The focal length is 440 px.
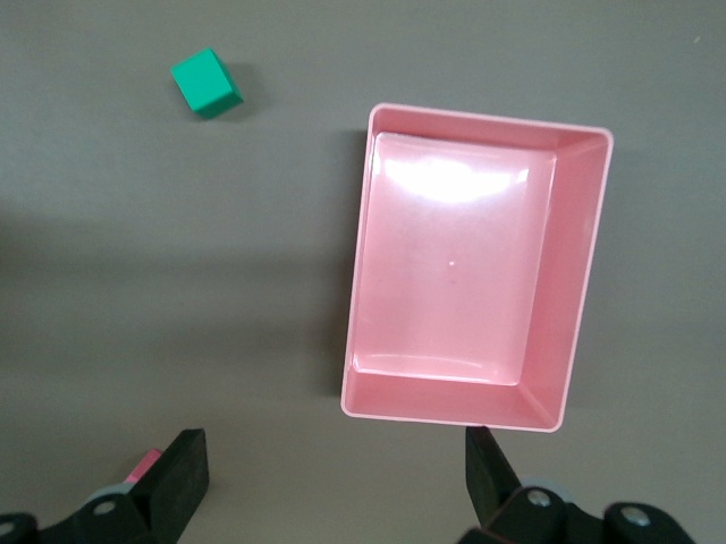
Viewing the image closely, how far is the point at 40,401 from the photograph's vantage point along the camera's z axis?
0.564 metres

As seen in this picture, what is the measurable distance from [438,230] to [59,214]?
45.9 centimetres

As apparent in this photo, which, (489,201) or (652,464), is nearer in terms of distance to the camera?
(489,201)

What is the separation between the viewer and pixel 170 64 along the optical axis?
499mm

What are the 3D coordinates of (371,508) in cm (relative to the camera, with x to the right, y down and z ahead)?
(0.8, 32.3, 60.1)

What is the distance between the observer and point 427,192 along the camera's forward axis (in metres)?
0.530

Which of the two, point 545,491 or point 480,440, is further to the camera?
point 480,440

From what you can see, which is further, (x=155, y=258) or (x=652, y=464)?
(x=652, y=464)

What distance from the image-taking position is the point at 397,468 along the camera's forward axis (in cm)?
59.1

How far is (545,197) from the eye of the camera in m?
0.533

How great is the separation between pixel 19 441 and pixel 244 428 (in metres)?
0.296

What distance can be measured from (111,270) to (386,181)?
0.354 m

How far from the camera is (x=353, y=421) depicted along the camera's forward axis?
0.579 meters

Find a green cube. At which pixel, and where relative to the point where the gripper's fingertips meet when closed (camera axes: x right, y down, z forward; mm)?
[208, 82], offset (-154, -261, 294)

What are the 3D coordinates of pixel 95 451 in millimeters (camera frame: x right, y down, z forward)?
(-359, 237, 578)

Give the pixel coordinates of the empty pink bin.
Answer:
[360, 283]

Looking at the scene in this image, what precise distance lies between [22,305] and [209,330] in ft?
0.766

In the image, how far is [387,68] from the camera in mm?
505

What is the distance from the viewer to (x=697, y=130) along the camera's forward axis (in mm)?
522
